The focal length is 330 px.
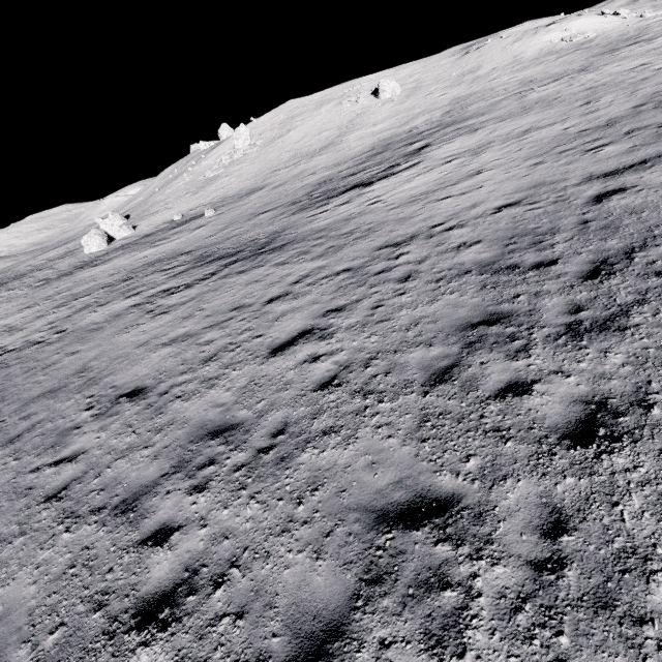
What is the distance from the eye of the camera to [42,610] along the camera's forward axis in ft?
15.1

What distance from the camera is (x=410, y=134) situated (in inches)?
1219

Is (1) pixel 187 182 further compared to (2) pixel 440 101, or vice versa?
(1) pixel 187 182

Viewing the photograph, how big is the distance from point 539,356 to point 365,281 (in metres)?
5.41

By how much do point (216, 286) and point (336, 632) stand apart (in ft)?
42.5

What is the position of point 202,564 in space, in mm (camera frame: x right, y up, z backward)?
(-1713, -3102, -4402)

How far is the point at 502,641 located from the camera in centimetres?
292

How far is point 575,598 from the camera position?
299cm

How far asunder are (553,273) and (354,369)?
485 centimetres

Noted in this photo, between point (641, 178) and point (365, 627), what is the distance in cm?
1298

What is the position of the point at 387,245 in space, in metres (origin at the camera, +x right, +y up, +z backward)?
(1.99, 3.01, -11.69)

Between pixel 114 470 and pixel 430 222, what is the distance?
11.8 metres

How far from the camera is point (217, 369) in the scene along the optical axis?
27.9 feet

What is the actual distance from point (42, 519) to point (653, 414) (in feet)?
32.2

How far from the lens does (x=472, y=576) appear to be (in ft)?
11.0

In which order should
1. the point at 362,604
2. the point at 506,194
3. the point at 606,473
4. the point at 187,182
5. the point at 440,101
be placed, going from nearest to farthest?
the point at 362,604
the point at 606,473
the point at 506,194
the point at 440,101
the point at 187,182

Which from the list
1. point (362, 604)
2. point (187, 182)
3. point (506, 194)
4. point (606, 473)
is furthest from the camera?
point (187, 182)

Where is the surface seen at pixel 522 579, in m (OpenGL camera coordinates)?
(1.86, -2.41, -3.21)

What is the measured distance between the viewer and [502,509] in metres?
3.77

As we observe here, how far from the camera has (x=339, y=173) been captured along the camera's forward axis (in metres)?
27.5

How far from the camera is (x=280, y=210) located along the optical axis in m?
23.3

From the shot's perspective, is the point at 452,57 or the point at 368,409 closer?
the point at 368,409

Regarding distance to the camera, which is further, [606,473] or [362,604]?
[606,473]
